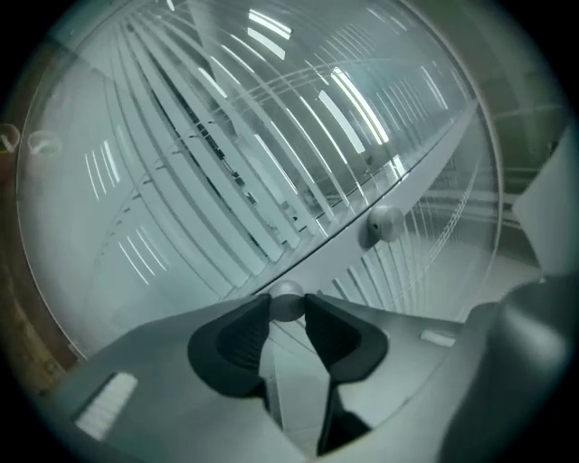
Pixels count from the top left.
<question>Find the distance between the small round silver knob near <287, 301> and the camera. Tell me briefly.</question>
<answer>Somewhere near 96 millimetres.</answer>
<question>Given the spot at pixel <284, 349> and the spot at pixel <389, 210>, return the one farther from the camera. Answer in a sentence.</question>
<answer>The spot at pixel <284, 349> sits farther back.</answer>
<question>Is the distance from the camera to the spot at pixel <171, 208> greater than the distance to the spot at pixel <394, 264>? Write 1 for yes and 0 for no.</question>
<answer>0</answer>
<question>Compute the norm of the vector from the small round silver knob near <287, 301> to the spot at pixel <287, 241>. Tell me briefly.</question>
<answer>53 millimetres or so.</answer>
